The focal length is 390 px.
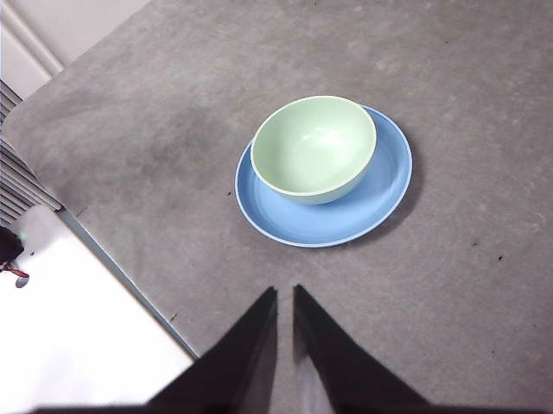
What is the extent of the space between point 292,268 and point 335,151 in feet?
0.490

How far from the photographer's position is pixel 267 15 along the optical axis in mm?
659

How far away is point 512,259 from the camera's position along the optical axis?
0.360 meters

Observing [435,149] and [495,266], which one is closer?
[495,266]

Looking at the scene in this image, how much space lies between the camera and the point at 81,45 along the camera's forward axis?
136.6 cm

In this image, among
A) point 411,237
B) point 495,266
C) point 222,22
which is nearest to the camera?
point 495,266

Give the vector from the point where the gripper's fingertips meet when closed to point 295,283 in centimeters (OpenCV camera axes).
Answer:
(1.2, 5.0, 27.7)

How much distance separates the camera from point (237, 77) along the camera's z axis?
0.595m

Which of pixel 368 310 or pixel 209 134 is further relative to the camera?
pixel 209 134

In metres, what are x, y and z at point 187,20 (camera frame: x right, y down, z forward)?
(-0.175, -0.339, 0.713)

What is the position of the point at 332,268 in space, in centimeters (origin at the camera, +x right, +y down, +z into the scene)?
(5.0, 6.4, 39.8)

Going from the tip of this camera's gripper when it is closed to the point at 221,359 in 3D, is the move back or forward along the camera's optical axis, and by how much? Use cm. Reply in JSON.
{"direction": "back", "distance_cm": 4.3}

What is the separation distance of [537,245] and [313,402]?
1.160 feet

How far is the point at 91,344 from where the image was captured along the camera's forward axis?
42.3 centimetres

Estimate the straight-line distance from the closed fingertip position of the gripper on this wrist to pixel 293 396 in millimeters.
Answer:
265

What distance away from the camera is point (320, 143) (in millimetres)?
469

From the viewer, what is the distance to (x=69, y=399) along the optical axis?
397mm

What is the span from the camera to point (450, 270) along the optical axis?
368mm

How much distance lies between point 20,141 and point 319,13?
1.749 feet

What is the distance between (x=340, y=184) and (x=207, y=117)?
273 millimetres

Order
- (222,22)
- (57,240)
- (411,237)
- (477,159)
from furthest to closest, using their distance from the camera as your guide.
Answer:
(222,22) > (57,240) > (477,159) > (411,237)

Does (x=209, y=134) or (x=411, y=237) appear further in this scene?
(x=209, y=134)

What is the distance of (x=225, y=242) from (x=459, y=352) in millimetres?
259

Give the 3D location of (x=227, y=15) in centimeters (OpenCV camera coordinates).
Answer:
(-9.8, -33.7, 68.9)

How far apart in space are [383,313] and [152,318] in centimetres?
24.3

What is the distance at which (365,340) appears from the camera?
0.355m

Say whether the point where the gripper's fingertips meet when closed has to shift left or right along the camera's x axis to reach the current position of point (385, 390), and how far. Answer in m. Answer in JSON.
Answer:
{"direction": "right", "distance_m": 0.017}
